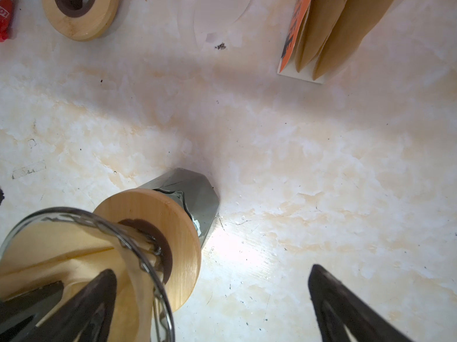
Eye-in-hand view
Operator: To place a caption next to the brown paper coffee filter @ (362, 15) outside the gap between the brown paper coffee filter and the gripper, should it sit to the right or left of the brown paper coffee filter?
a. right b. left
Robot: a
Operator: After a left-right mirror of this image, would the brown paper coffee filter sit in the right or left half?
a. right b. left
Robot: b
